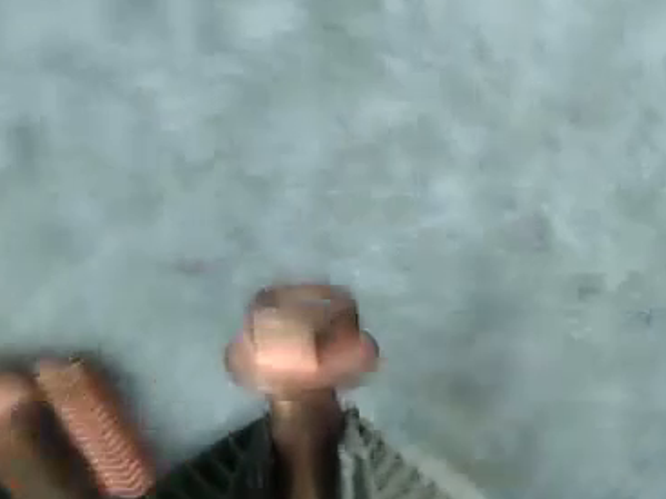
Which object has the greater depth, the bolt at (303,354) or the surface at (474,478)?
The surface at (474,478) is more distant.
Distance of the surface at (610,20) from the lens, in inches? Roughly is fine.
Looks like 5 in.
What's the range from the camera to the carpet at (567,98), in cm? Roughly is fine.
It's about 13 cm away.
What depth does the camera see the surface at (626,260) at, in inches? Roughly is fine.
About 5 in.
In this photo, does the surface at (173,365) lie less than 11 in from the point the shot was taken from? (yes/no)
yes
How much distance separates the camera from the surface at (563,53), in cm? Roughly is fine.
I'd say 13 cm.
